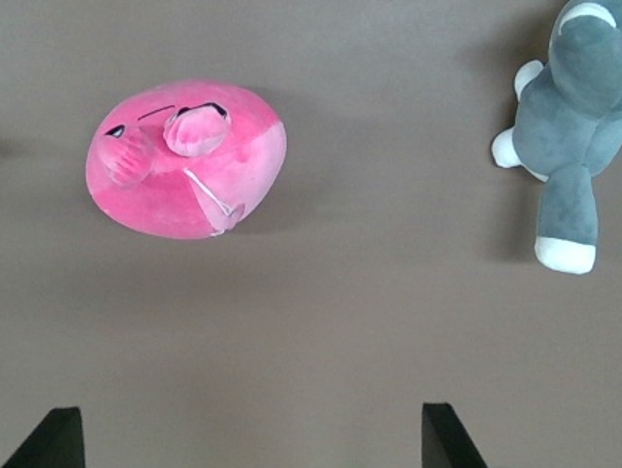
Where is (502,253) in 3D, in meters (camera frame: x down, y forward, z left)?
(0.021, 0.644, -0.212)

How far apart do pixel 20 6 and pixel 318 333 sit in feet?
1.575

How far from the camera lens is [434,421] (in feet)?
0.475

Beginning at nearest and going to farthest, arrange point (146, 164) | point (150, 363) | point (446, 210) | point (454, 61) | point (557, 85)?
point (146, 164) < point (557, 85) < point (454, 61) < point (446, 210) < point (150, 363)

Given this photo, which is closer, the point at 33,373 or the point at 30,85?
the point at 30,85

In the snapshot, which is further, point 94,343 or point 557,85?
point 94,343

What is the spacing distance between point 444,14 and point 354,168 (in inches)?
7.21

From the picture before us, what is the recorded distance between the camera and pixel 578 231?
0.520m

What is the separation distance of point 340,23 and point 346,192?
17.8cm

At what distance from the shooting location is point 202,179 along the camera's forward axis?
479 mm

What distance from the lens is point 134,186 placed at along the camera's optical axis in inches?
18.77

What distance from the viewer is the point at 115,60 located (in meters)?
0.592

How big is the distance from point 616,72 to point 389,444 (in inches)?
18.85

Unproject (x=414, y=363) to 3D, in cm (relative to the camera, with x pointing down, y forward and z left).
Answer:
(14.9, 67.8, -12.0)

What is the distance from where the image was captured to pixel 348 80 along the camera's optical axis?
0.598m

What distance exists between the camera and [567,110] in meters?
0.512

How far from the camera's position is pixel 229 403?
69.1cm

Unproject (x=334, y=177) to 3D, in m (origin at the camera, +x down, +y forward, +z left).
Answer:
(-0.062, 0.624, -0.025)

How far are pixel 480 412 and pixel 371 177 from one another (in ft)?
1.018

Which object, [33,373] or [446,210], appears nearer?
[446,210]

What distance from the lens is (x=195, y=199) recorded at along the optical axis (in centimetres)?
49.2

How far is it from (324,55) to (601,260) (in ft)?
1.245

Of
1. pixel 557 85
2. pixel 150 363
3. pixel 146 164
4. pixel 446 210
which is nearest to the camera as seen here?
pixel 146 164
